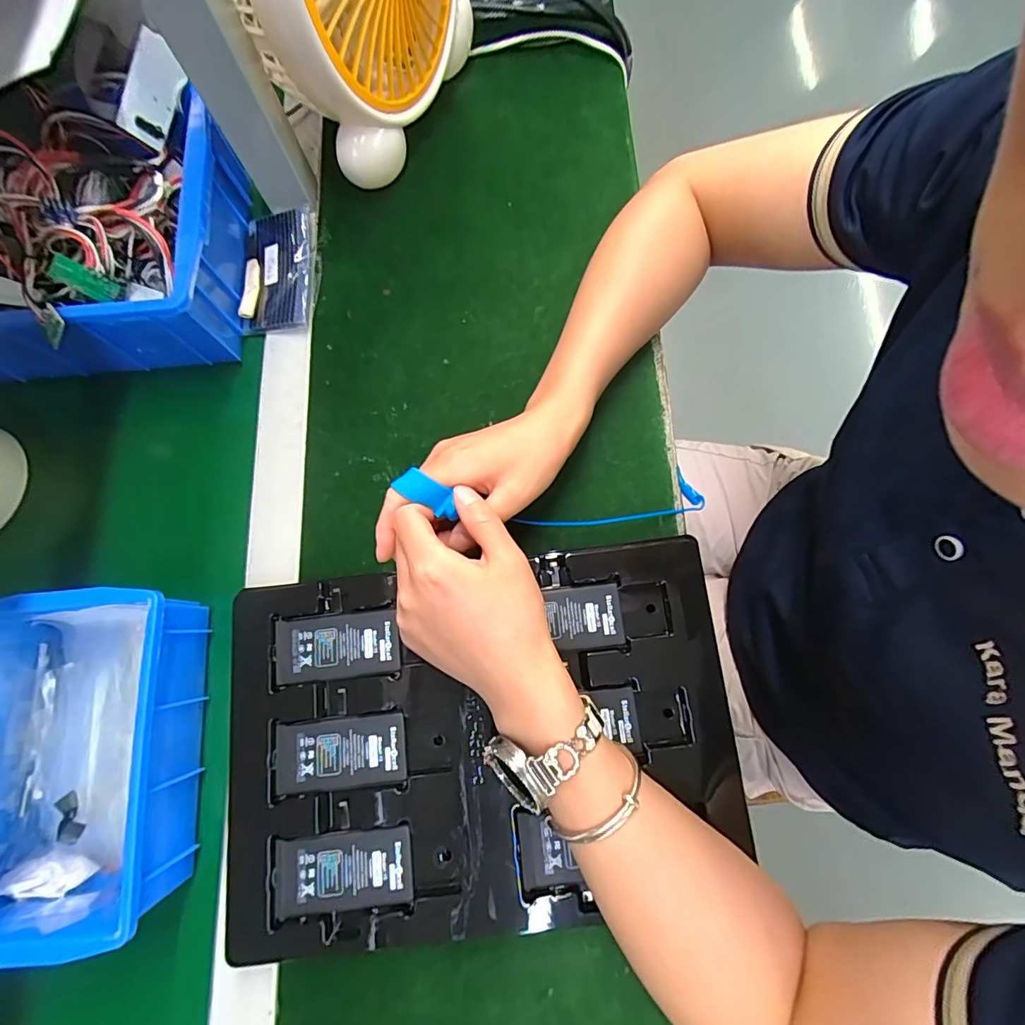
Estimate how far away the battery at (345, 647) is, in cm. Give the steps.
Edges: (274, 655), (400, 643)
Real size ≈ 8.8 cm
Size in pixels = √((400 − 274)² + (655 − 643)²) = 127 px
Focal length ≈ 470 px
Distance = focal length × real size / size in pixels = 470 × 8.8 / 127 = 32.6 cm
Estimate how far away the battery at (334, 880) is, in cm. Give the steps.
Edges: (271, 882), (411, 863)
Real size ≈ 9.0 cm
Size in pixels = √((411 − 271)² + (882 − 863)²) = 141 px
Distance = focal length × real size / size in pixels = 470 × 9.0 / 141 = 30.0 cm
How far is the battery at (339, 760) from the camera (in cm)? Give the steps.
Edges: (273, 761), (406, 748)
Real size ≈ 8.9 cm
Size in pixels = √((406 − 273)² + (761 − 748)²) = 134 px
Distance = focal length × real size / size in pixels = 470 × 8.9 / 134 = 31.2 cm
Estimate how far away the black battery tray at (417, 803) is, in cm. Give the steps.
Edges: (228, 781), (729, 720)
Real size ≈ 34.0 cm
Size in pixels = √((729 − 228)² + (781 − 720)²) = 505 px
Distance = focal length × real size / size in pixels = 470 × 34.0 / 505 = 31.6 cm
